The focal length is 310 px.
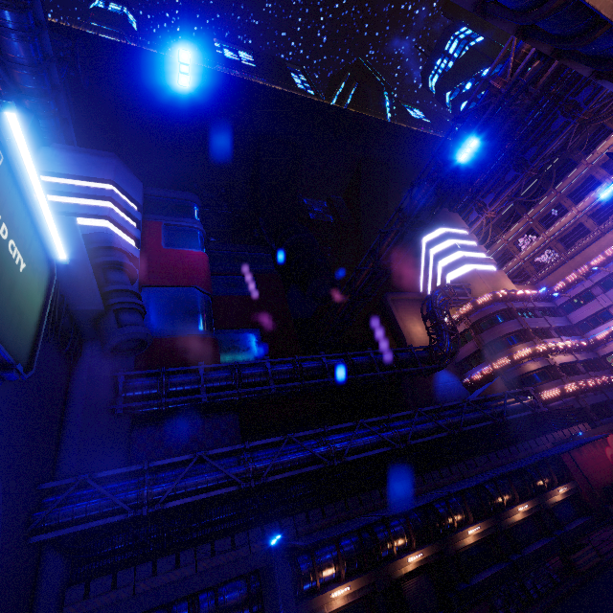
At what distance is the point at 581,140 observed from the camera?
45.6m

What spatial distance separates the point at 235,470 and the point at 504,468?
54.7 ft

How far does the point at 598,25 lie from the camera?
6254mm

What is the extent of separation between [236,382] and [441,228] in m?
39.6

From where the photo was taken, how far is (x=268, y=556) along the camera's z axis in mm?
15578

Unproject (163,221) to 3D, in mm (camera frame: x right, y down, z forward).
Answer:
(-15140, -8962, 32406)

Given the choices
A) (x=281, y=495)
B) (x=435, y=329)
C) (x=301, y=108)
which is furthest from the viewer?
(x=301, y=108)

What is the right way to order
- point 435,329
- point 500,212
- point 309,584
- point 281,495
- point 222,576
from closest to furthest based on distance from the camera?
point 222,576
point 309,584
point 281,495
point 435,329
point 500,212

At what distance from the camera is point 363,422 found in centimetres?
2012

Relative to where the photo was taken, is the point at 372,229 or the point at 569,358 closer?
the point at 569,358

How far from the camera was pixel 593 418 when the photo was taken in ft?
101

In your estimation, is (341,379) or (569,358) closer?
(341,379)

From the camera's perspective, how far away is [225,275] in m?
41.3

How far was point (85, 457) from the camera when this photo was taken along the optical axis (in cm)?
1648

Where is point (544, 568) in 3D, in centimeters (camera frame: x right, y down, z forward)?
(1331, 1465, 1714)

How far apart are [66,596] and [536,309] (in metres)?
50.2

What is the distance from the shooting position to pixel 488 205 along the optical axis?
51.9 metres

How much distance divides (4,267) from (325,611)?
2015 cm

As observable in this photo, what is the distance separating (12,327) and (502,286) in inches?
1892

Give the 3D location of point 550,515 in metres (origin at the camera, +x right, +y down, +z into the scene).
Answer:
(18.37, 15.77, 23.09)

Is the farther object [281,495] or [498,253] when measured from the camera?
[498,253]

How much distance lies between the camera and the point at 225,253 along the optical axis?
44031 mm

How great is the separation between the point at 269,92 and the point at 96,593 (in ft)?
252
